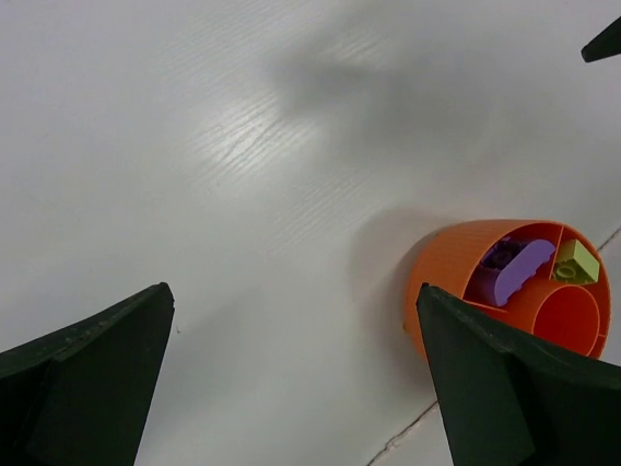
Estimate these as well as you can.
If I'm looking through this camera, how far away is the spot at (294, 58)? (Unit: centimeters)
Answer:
About 34.5 cm from the camera.
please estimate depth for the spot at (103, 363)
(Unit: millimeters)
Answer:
Looks like 101 mm.
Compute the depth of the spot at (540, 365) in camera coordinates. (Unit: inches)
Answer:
About 2.9 in from the camera.
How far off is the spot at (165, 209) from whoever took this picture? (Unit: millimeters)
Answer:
Roughly 322 mm from the viewpoint.
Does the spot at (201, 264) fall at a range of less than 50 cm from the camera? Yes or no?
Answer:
yes
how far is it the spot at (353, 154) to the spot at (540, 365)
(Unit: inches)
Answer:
~12.0 in
